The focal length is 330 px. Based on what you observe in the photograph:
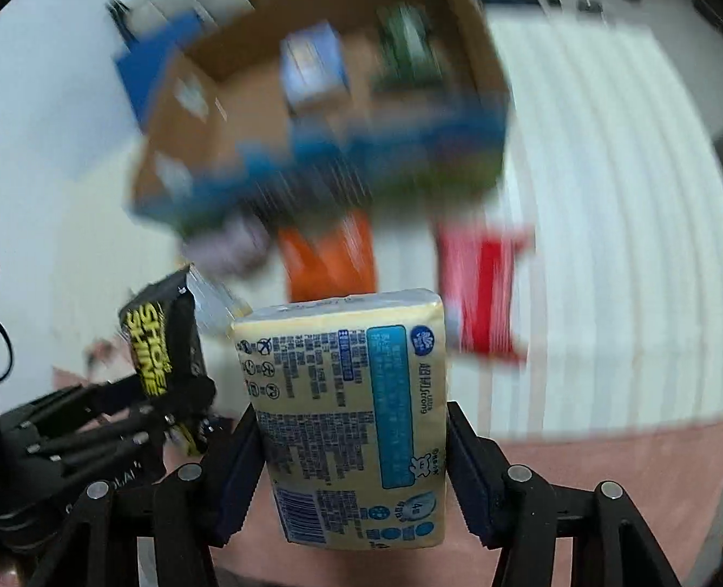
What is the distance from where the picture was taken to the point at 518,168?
0.268 m

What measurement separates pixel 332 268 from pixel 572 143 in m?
0.265

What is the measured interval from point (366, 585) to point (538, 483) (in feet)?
1.073

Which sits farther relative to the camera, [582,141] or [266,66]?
[266,66]

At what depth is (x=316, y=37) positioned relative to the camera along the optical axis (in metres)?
0.321

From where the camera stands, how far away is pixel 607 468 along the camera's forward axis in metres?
0.206

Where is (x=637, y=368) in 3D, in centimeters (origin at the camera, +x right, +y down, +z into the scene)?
(24.1, 5.8, 21.1)

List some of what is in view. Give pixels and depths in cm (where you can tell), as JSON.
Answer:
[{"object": "orange pack", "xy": [329, 262], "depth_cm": 29.4}, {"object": "pale yellow tissue pack", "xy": [350, 418], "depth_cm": 8.9}, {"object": "wipes pack", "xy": [160, 354]}]

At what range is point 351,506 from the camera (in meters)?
0.092

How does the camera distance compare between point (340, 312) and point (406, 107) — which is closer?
point (340, 312)

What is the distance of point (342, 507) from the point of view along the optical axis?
0.092m

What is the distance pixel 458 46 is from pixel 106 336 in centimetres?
66.2

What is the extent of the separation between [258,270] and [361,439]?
0.916 ft

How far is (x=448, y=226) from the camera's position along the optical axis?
282 millimetres

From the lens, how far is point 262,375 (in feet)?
0.298

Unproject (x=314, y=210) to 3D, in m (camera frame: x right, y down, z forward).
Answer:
(-0.046, -0.083, 0.322)

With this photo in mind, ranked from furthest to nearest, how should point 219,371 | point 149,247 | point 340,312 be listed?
point 149,247, point 219,371, point 340,312

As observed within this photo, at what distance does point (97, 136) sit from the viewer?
24.96 inches
